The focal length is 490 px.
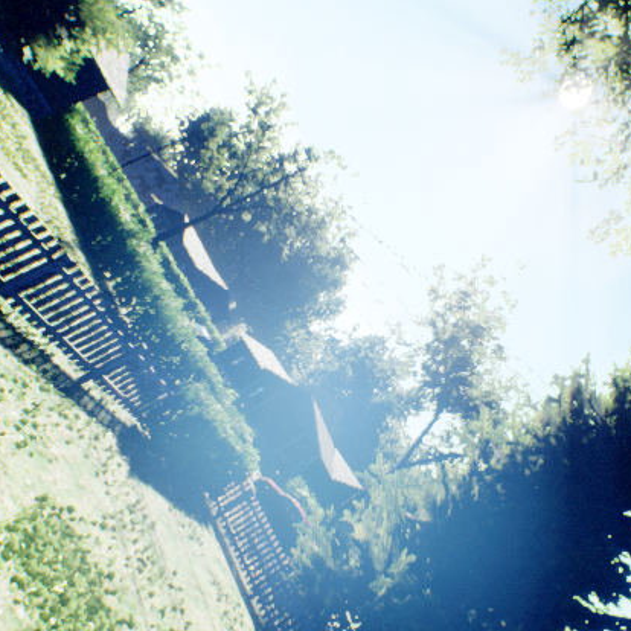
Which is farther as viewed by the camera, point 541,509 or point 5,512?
point 541,509

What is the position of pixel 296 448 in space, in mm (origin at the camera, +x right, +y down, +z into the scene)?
(-1649, 13018, 46315)

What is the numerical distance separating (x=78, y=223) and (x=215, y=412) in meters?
14.5

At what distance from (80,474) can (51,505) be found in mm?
1385

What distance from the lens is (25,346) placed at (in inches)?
337

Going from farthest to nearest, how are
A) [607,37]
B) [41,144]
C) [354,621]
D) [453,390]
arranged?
[453,390] > [41,144] > [607,37] > [354,621]

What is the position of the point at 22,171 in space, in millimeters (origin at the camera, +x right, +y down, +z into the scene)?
(-9388, -4542, 17192)

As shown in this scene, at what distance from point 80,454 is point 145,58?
281ft

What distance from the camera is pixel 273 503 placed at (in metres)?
25.5

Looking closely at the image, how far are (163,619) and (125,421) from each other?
16.9 feet

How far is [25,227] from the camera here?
26.0ft

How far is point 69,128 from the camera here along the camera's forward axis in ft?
95.7

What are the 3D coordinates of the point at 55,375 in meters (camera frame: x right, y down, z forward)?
(-4.46, 1.11, 8.89)

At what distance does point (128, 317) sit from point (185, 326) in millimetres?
2648

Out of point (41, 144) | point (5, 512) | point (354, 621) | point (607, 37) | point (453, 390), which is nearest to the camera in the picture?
point (5, 512)

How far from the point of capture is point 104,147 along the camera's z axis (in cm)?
8337

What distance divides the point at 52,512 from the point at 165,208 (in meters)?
71.6

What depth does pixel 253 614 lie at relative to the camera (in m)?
11.7

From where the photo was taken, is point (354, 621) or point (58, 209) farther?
point (58, 209)

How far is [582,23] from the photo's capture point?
1547 cm

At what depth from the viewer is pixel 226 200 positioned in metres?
54.9

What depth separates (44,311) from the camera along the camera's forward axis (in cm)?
892

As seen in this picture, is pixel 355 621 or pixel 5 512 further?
pixel 355 621
